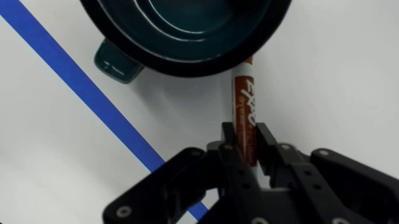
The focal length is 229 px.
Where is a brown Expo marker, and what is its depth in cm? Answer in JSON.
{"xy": [244, 99], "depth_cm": 16.0}
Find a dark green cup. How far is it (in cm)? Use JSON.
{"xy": [187, 67], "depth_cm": 12.4}
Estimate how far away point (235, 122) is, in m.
0.16
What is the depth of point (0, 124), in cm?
25.3
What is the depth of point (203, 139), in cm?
25.0
